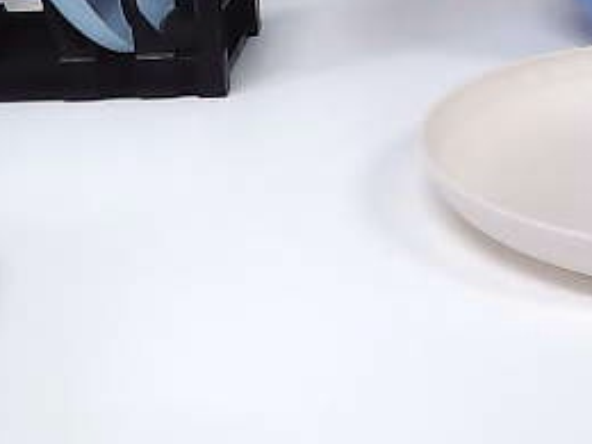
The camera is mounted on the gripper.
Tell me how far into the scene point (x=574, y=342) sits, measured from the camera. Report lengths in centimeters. 34.5 cm
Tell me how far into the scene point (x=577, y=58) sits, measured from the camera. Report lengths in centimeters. 49.8 cm
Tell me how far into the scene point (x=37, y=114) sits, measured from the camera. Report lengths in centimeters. 57.2 cm
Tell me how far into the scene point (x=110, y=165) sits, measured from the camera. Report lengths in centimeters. 50.3 cm
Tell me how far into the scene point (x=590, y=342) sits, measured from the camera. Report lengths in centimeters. 34.5 cm
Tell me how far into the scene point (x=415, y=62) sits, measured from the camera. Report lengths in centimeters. 60.0 cm
